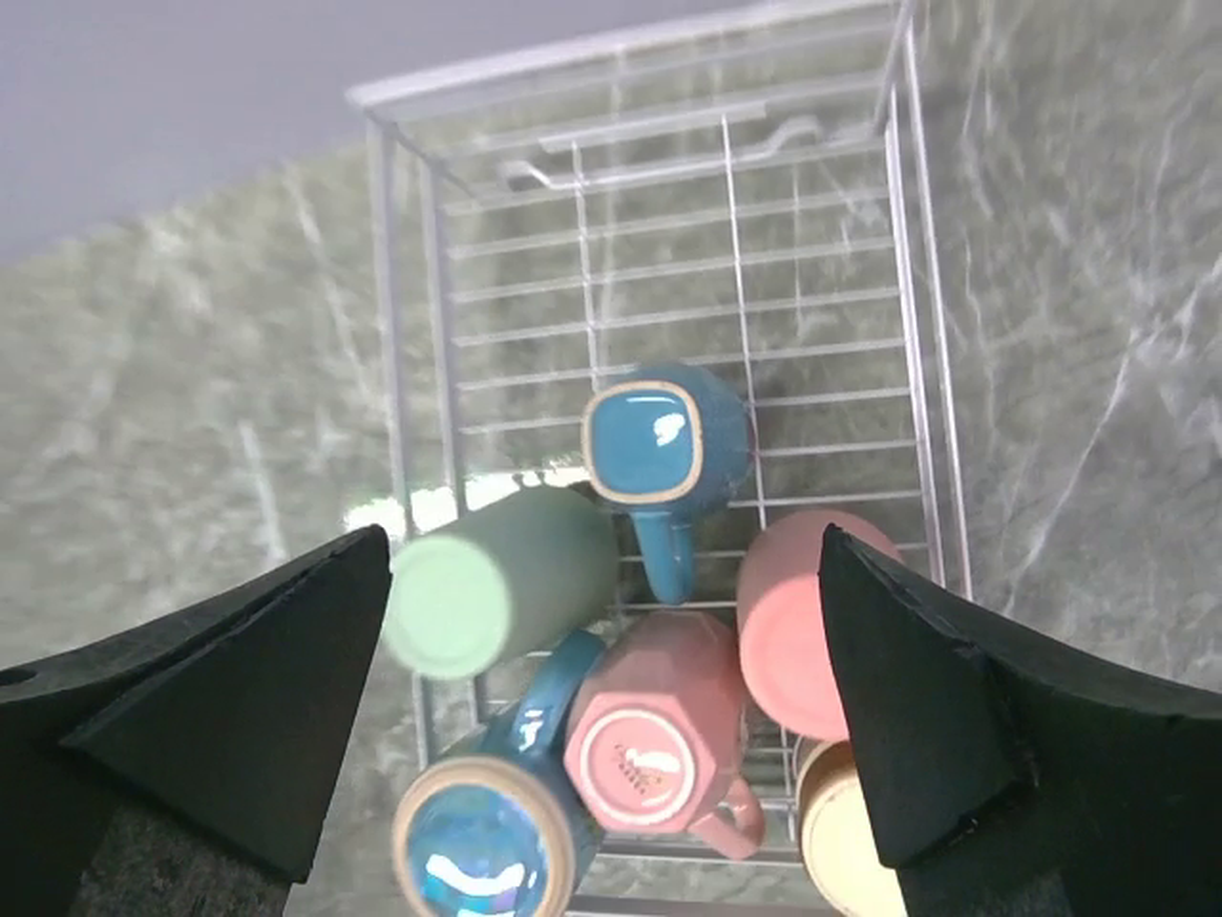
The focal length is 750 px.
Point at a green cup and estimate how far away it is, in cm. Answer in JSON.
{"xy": [485, 591], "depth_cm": 29.6}
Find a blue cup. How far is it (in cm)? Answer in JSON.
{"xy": [669, 428], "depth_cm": 30.4}
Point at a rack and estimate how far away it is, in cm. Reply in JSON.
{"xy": [701, 191], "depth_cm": 45.2}
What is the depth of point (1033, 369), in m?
0.41
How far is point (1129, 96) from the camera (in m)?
0.40
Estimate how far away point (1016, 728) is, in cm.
7.3
